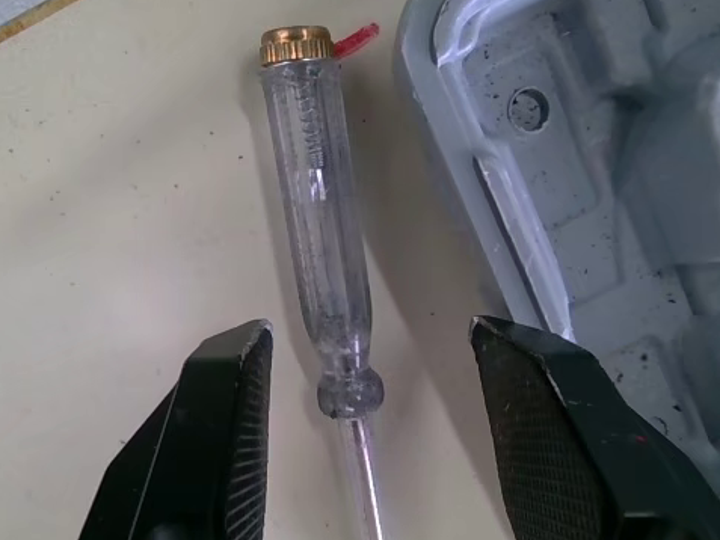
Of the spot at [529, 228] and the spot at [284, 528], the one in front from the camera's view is the spot at [529, 228].
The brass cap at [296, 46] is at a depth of 100 mm.
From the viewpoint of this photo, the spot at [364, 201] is 113 mm away.
